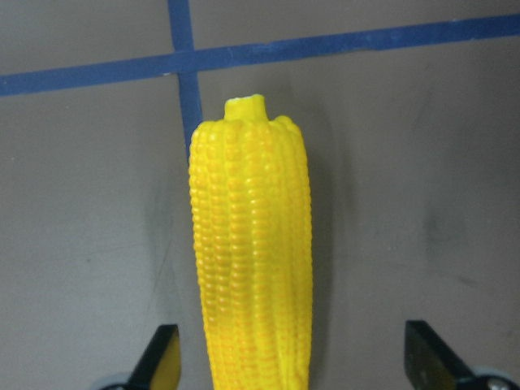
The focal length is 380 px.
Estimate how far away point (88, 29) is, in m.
0.182
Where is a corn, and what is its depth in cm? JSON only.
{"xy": [249, 192], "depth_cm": 14.3}
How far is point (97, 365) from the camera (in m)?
0.203
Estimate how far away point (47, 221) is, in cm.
19.4
